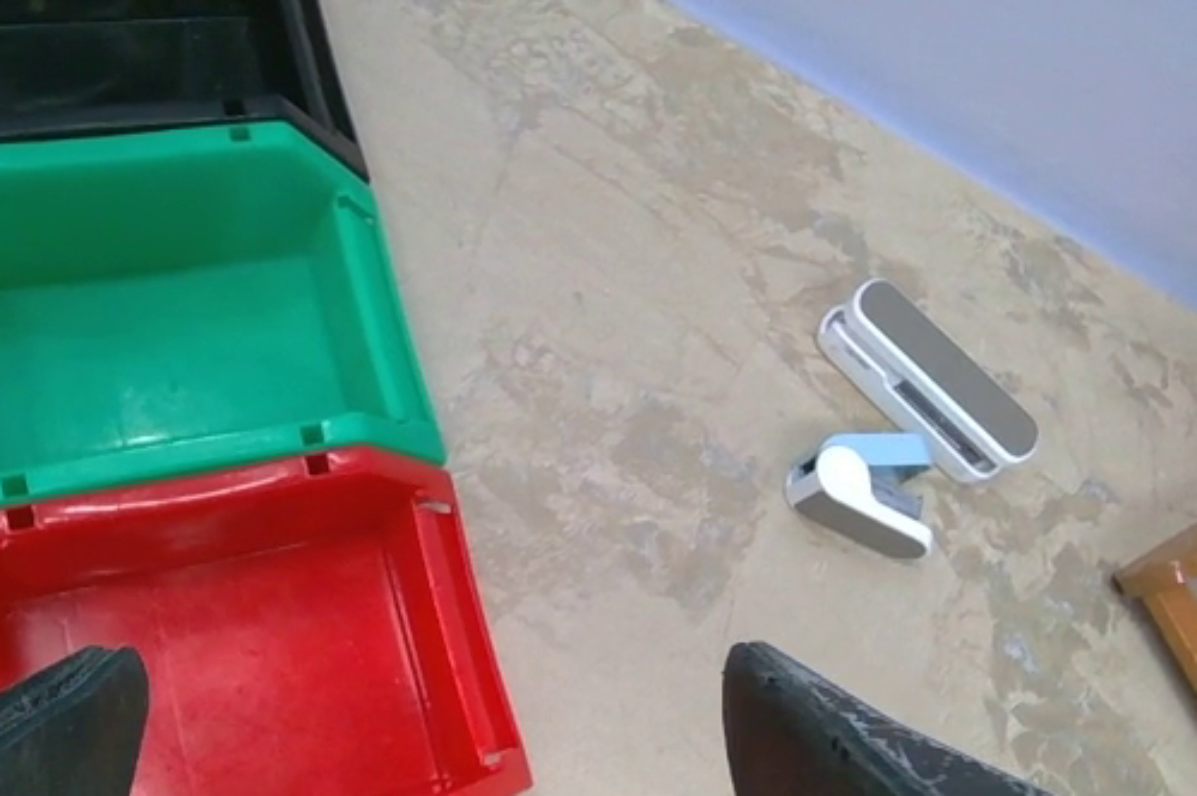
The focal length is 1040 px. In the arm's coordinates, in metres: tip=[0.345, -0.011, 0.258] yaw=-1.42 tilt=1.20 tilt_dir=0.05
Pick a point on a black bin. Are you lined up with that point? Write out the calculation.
Black bin: at (46, 22)
Where the gripper would land, going straight down: (278, 791)
Error right in the picture ≈ -0.121 m
Error up in the picture ≈ 0.308 m
Picture right, in the arm's axes = (cos(yaw), sin(yaw)) = (cos(-1.42), sin(-1.42)) = (0.150, -0.989)
Picture up, in the arm's axes = (-sin(yaw), cos(yaw)) = (0.989, 0.150)
Move = error right * picture right + error up * picture up = -0.121 * (0.150, -0.989) + 0.308 * (0.989, 0.150) = (0.286, 0.166) m
New position = tip + move = (0.345, -0.011) + (0.286, 0.166) = (0.631, 0.155) m
Distance to move = sqrt(0.286^2 + 0.166^2) = 0.331 m
Lined up (within 0.02 m)? 0.331 >= 0.02, so no
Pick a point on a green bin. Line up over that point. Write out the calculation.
Green bin: at (133, 315)
Where the gripper would land, going straight down: (278, 791)
Error right in the picture ≈ -0.070 m
Error up in the picture ≈ 0.179 m
Picture right, in the arm's axes = (cos(yaw), sin(yaw)) = (cos(-1.42), sin(-1.42)) = (0.150, -0.989)
Picture up, in the arm's axes = (-sin(yaw), cos(yaw)) = (0.989, 0.150)
Move = error right * picture right + error up * picture up = -0.070 * (0.150, -0.989) + 0.179 * (0.989, 0.150) = (0.167, 0.096) m
New position = tip + move = (0.345, -0.011) + (0.167, 0.096) = (0.512, 0.085) m
Distance to move = sqrt(0.167^2 + 0.096^2) = 0.193 m
Already lined up (within 0.02 m)? 0.193 >= 0.02, so no
